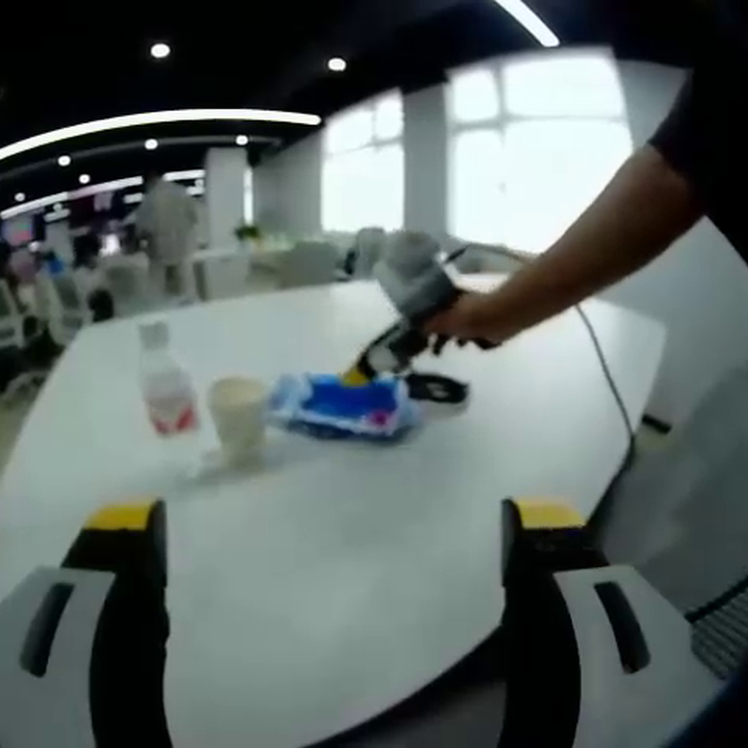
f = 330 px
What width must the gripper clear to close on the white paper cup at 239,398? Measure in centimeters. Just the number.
5.4
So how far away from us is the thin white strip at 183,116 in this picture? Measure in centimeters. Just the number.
305.2
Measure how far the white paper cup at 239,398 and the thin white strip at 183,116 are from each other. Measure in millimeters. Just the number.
4595
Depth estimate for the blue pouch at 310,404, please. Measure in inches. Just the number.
17.7
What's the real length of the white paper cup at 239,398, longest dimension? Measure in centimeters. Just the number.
9.8
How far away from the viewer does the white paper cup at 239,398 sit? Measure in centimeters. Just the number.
33.8
